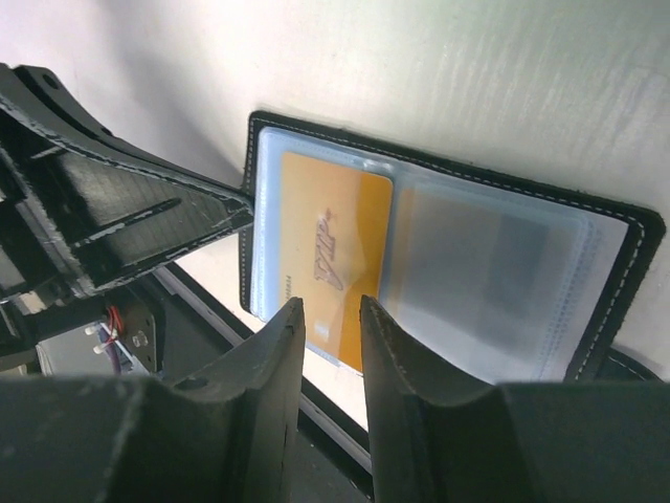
Is the separation between the gold credit card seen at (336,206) and the tool tip below 0.05 meters? (yes/no)

yes

